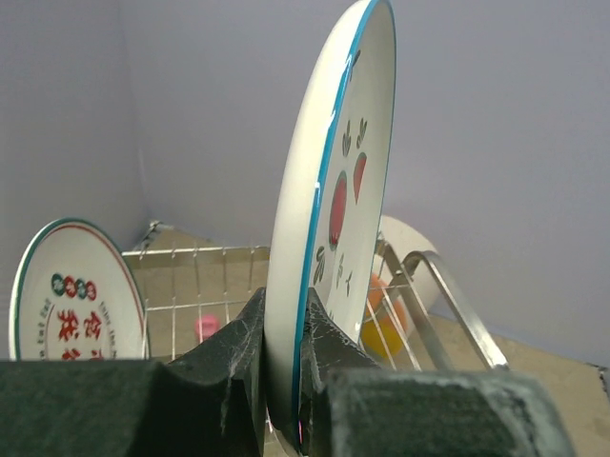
Question: How much more depth does pixel [506, 332] have than pixel [99, 68] (inches)?
Answer: Something like 10.1 in.

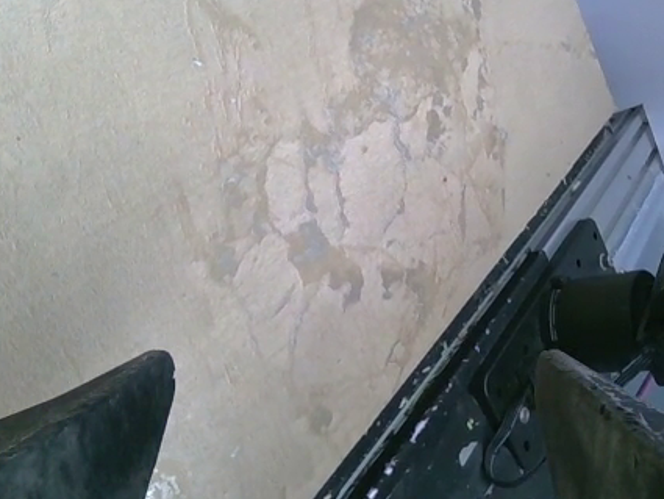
Question: How much more depth does pixel [564, 175] have than pixel [271, 94] (inches)?
Answer: Something like 7.1 in.

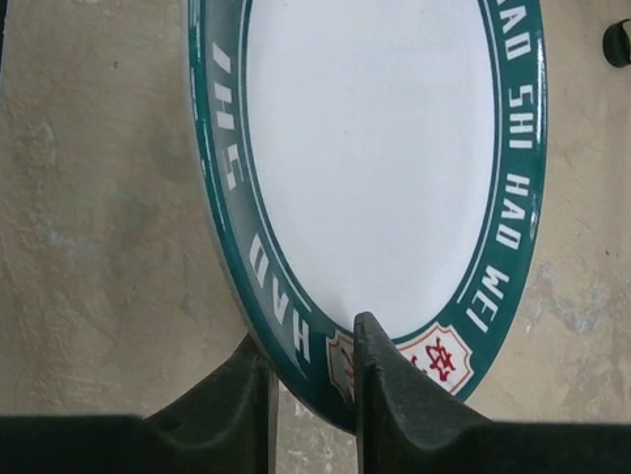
Question: How much more depth does pixel [174, 89] have than pixel [490, 472] (inches)?
Answer: Something like 6.3 in.

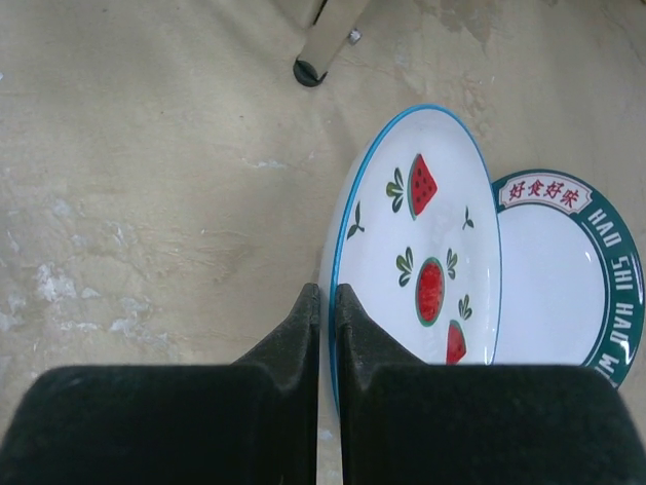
Question: How much more depth does pixel [384, 119] have than pixel [195, 353] (inches)?
Answer: Something like 1.7 in.

